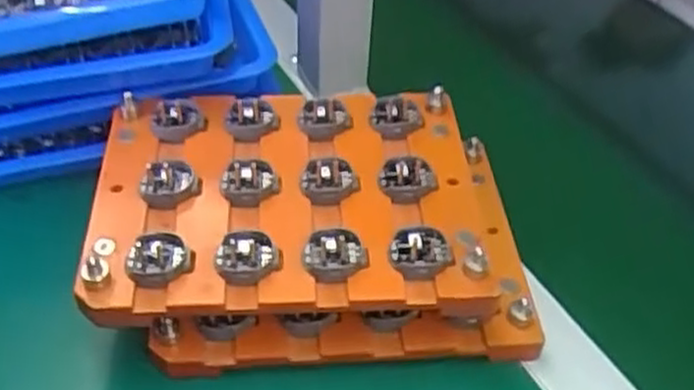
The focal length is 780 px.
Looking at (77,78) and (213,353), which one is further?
(77,78)

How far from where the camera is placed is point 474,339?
0.38m

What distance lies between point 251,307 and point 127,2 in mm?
182

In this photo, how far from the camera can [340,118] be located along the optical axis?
426mm

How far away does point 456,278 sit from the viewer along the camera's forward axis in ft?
1.15

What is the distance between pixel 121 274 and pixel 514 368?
18.9 centimetres

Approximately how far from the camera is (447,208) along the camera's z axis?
1.306 ft

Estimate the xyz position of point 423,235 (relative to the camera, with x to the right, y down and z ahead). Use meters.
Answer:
(0.035, 0.019, 0.360)

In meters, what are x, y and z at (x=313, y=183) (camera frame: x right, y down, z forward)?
(-0.017, -0.006, 0.392)

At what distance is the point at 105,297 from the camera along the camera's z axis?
33.8 cm

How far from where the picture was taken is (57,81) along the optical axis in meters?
0.41

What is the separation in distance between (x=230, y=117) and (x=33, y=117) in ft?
0.37

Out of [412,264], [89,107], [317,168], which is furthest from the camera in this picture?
[89,107]

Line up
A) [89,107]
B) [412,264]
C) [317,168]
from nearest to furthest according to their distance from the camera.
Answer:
1. [412,264]
2. [317,168]
3. [89,107]

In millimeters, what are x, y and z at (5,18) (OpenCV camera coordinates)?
(-180, -93, 410)

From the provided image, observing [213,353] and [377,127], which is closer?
[213,353]

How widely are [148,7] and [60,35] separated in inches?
2.02

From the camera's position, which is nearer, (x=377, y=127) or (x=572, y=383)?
(x=572, y=383)

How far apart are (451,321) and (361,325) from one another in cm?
4.3

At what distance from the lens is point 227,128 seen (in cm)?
42.2

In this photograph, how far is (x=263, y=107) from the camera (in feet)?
1.41

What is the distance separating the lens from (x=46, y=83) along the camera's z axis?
411 millimetres

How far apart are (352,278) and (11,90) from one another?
21.6cm
